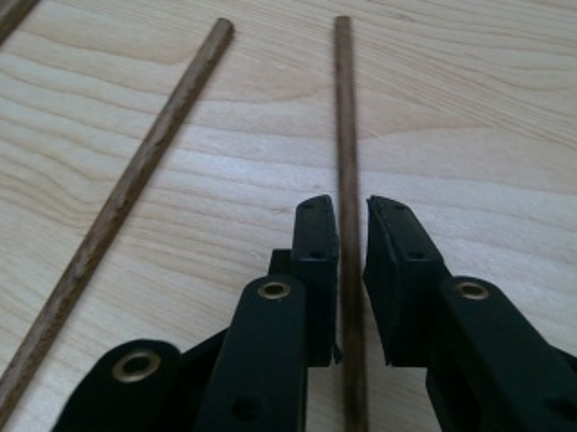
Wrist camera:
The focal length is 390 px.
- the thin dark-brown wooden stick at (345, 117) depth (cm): 13.9
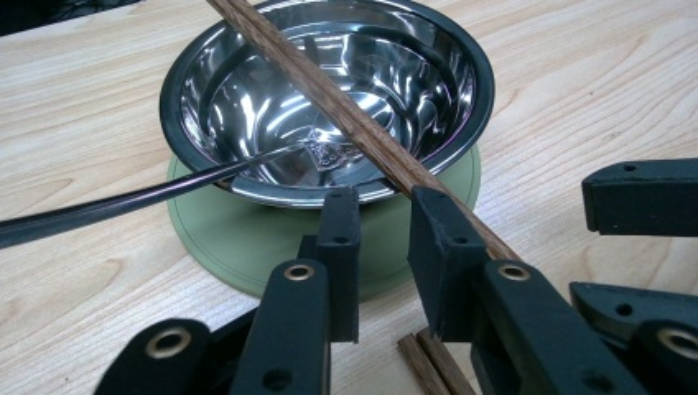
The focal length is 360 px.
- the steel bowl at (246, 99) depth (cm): 18.0
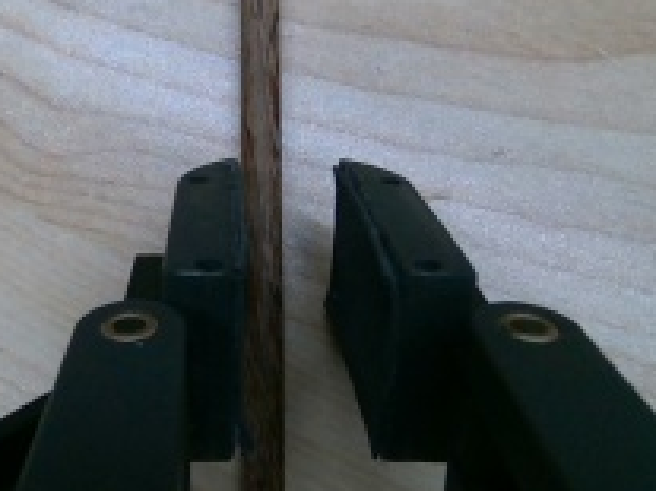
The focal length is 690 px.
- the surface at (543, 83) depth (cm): 12.8
